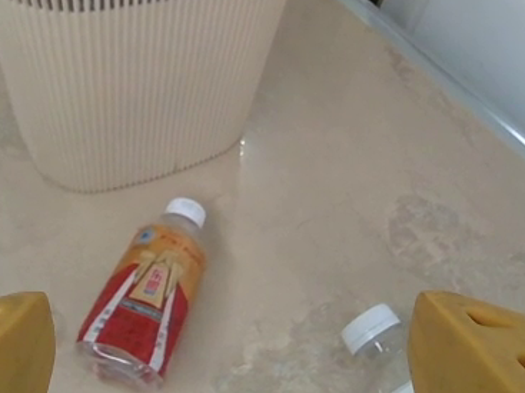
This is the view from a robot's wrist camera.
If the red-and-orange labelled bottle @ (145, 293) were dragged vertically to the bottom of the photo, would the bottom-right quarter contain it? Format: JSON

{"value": "no"}

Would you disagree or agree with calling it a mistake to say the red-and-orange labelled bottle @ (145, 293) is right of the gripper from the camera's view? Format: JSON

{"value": "agree"}

